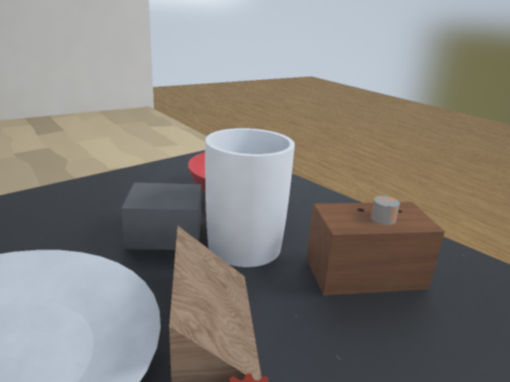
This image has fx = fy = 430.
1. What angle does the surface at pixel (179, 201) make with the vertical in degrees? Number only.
90
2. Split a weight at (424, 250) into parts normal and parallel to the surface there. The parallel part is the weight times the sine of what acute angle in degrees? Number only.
90
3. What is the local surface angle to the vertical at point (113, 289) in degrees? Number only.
65
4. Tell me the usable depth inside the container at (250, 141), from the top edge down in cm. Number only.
11
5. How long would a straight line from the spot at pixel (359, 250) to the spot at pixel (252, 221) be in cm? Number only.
9
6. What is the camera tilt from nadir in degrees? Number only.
66
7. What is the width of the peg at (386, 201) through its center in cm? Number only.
2
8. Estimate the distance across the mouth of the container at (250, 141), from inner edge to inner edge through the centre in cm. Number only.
7
